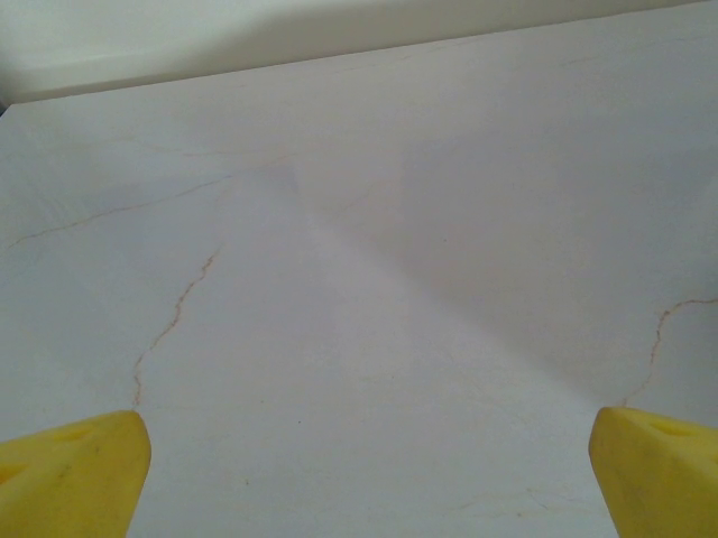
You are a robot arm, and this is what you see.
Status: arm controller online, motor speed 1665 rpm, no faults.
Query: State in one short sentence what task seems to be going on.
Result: The open gripper is held over a bare surface, with no clear task under way.
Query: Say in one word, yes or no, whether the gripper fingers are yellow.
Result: Yes
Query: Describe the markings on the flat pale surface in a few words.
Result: thin brownish veins
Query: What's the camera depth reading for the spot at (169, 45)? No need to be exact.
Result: 401 mm
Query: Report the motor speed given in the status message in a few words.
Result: 1665 rpm
